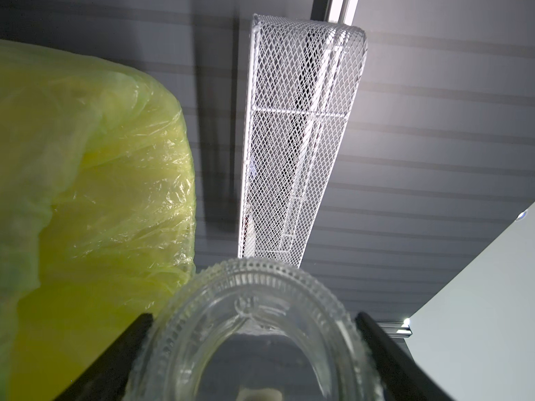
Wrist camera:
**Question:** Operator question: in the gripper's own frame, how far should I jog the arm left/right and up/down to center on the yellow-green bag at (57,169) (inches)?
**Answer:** Go 2.6 inches to the left and 2.3 inches up.

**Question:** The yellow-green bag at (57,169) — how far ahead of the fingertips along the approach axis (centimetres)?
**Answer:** About 1.2 centimetres.

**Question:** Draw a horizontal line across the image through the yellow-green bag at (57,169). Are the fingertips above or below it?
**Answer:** In the image, the fingertips are below the yellow-green bag at (57,169).

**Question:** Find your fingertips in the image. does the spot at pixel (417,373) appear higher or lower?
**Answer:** In the image, the spot at pixel (417,373) appears lower than the fingertips.

